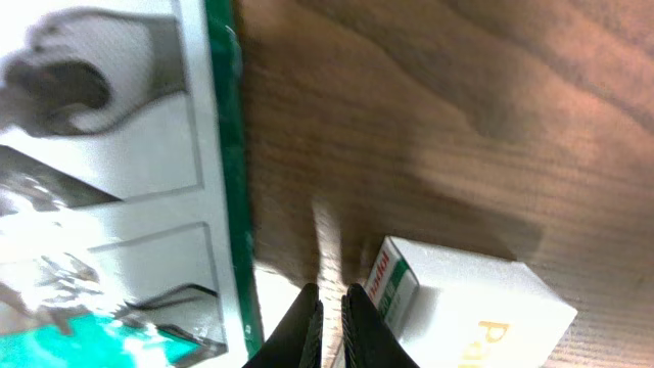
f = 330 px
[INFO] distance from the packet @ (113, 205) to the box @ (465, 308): 8.3cm.
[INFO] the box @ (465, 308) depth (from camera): 7.8cm.
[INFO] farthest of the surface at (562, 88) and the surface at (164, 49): The surface at (562, 88).
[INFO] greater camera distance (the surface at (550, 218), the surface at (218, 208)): The surface at (550, 218).
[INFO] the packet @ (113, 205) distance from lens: 7.2cm.
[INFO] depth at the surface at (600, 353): 13.9cm.
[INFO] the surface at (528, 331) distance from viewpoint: 8.5cm.
